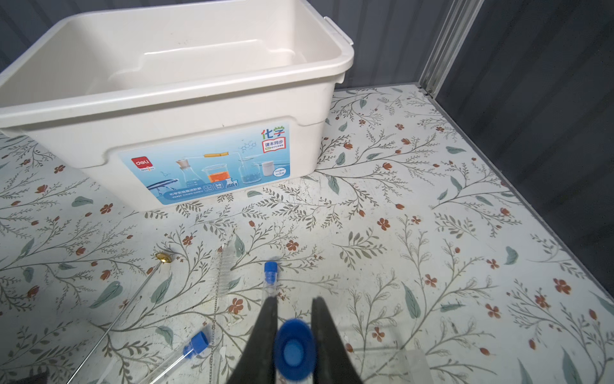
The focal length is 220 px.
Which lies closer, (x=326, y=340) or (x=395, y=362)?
(x=326, y=340)

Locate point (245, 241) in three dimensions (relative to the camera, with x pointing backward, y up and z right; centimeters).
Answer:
(-28.2, -6.7, -6.5)

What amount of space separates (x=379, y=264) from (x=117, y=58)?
0.464 m

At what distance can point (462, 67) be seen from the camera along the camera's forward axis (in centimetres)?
46.4

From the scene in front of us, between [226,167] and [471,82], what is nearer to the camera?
[226,167]

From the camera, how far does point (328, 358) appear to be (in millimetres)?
62

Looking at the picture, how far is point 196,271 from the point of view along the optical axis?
0.261 meters

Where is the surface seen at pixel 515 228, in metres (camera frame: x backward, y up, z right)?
(-0.286, -0.052, 0.292)

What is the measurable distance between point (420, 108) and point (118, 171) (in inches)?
20.52

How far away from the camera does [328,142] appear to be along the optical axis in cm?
39.2

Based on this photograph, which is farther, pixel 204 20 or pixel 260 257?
pixel 204 20

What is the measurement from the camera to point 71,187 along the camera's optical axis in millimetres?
338

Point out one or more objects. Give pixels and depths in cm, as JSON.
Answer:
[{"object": "blue-capped tube", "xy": [294, 352], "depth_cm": 6.9}]

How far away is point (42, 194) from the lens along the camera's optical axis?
33.1cm

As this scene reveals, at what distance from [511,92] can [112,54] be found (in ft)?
2.136

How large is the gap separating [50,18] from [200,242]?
45.7cm

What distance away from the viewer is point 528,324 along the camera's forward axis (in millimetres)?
223

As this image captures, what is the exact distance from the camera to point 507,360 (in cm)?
20.7
